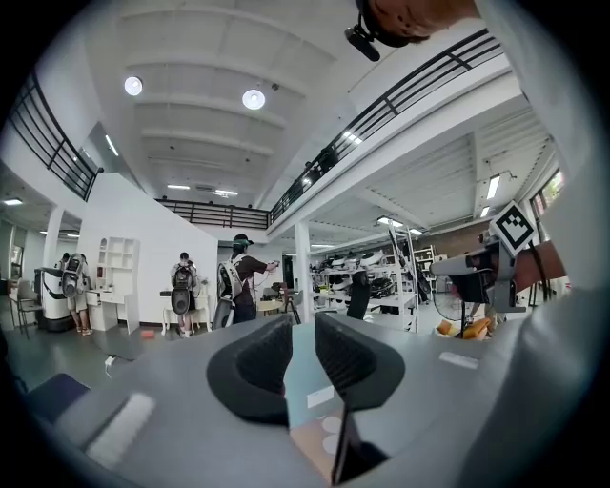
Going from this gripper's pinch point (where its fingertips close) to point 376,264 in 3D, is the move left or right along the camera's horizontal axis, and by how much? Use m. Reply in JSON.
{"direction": "right", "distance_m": 0.992}

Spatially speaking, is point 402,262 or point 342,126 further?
point 342,126

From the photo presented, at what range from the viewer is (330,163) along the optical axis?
2.822m

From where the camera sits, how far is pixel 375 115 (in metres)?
1.759

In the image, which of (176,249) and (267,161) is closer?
(176,249)

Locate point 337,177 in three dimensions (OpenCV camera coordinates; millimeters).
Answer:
(548, -1065, 2214)

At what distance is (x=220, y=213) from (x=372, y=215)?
5.117 meters

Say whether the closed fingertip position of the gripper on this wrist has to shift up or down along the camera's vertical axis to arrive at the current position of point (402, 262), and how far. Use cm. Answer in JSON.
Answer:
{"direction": "down", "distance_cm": 18.3}

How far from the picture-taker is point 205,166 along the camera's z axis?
5442 millimetres

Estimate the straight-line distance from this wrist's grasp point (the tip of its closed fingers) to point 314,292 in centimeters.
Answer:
301.4

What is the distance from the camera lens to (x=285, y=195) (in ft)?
15.294

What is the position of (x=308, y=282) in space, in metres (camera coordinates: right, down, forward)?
(0.082, 0.887, 3.073)

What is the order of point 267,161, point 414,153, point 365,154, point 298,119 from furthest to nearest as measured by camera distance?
1. point 267,161
2. point 298,119
3. point 365,154
4. point 414,153

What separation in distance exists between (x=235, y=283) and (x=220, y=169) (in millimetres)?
6787

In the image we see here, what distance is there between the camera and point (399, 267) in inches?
56.55

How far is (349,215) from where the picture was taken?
3908 millimetres

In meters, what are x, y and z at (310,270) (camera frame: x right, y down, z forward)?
(0.124, 0.615, 3.105)

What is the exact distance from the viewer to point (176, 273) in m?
2.015

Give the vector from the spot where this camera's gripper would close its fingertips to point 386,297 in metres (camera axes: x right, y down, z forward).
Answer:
(1.079, 0.687, 1.575)

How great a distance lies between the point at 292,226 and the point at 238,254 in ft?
6.905

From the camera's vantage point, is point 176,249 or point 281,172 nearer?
point 176,249

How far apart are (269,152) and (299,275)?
5435 millimetres

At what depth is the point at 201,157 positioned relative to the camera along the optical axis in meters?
4.961

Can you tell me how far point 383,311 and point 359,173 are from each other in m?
2.342

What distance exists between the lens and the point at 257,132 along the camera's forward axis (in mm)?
4549

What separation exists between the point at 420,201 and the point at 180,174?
31.816ft

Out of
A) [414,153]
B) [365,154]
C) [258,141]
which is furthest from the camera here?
[258,141]
